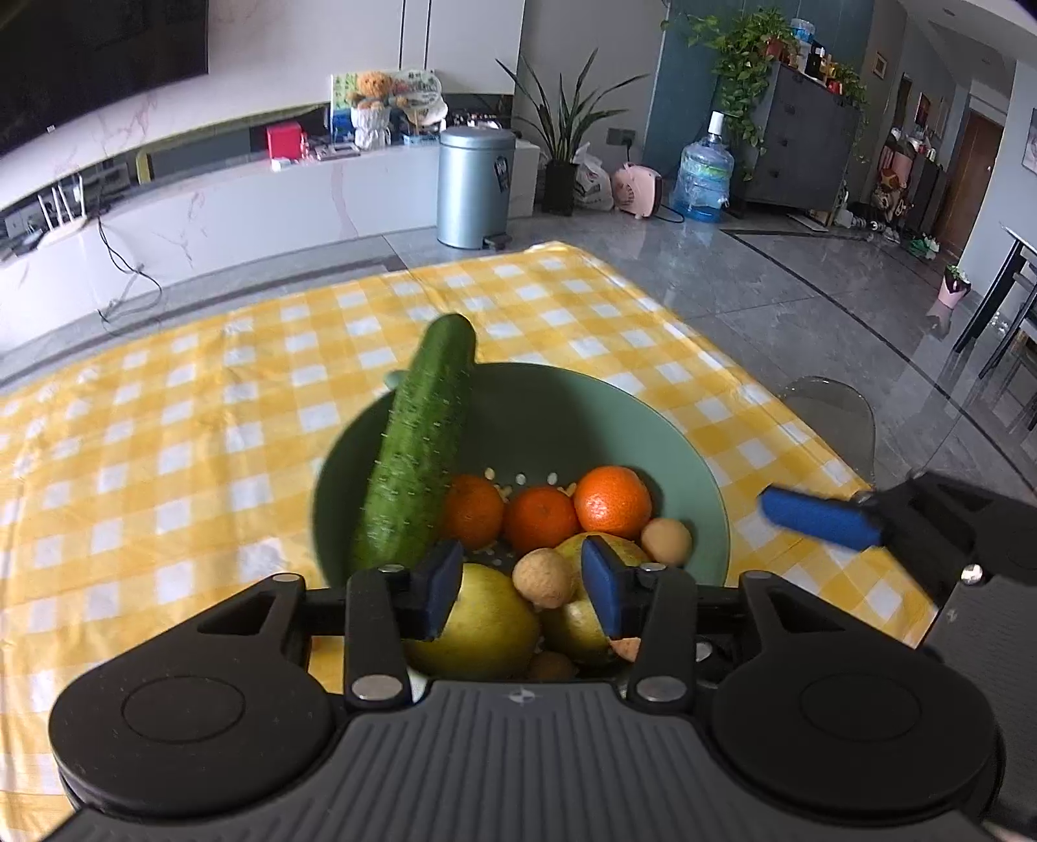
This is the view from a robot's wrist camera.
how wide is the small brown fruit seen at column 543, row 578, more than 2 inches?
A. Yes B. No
B. No
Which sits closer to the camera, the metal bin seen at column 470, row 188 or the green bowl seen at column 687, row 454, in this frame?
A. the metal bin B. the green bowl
B. the green bowl
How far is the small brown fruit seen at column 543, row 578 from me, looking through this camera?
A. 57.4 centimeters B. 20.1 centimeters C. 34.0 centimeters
B. 20.1 centimeters
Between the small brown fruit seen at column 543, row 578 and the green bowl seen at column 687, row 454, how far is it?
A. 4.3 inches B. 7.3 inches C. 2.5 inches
A. 4.3 inches
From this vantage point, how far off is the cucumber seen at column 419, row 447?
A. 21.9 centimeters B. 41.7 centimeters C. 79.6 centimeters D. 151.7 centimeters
A. 21.9 centimeters
